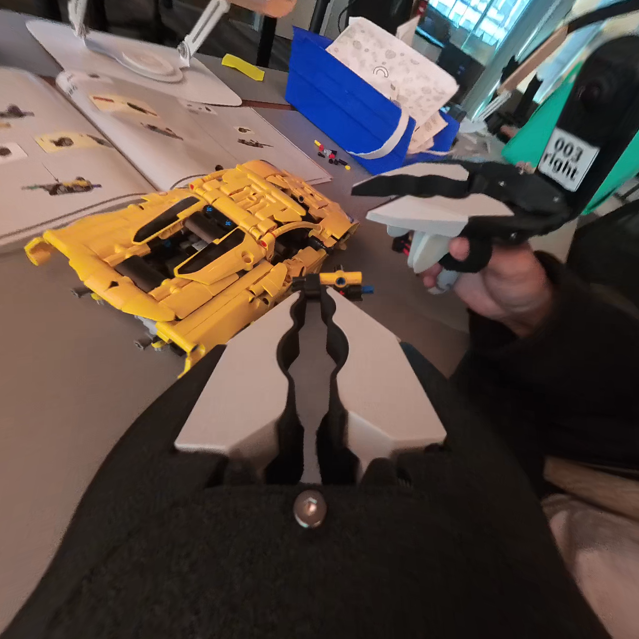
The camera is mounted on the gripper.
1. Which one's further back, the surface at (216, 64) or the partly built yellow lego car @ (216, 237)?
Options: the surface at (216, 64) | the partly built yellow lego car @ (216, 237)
the surface at (216, 64)
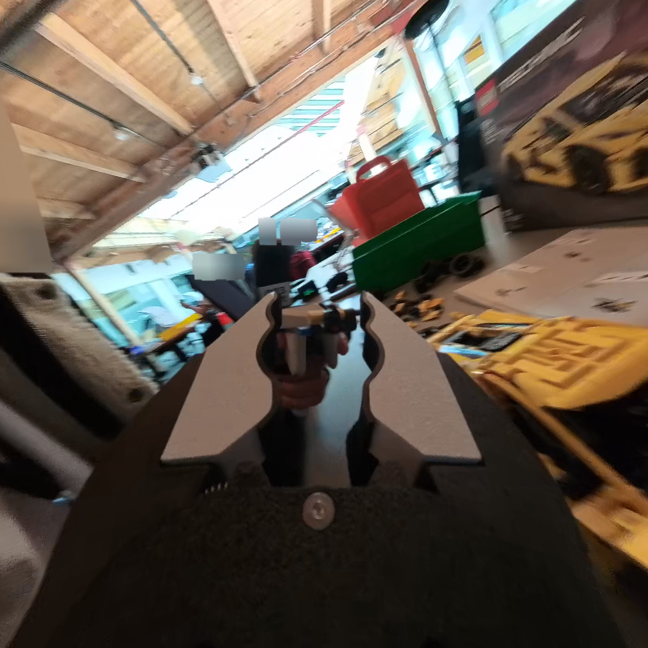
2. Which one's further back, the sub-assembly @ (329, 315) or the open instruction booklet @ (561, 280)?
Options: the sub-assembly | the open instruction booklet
the open instruction booklet
